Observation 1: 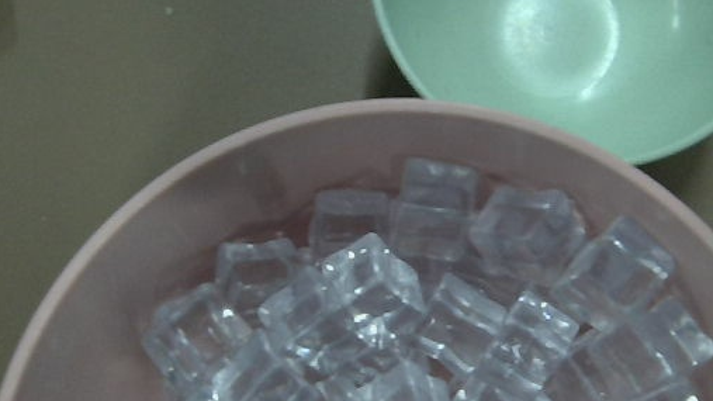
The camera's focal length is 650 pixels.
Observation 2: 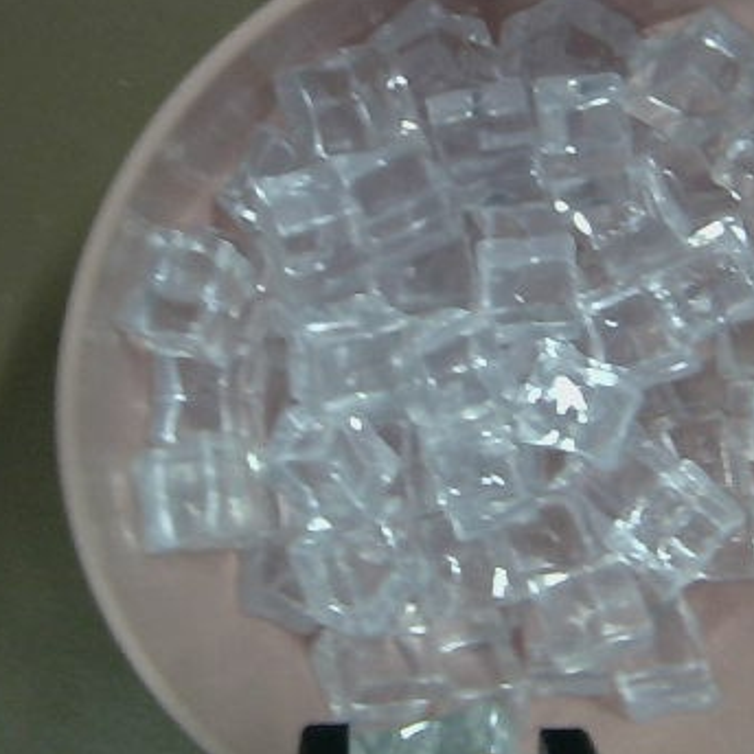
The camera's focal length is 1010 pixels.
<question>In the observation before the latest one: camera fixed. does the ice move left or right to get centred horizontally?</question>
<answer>Left.</answer>
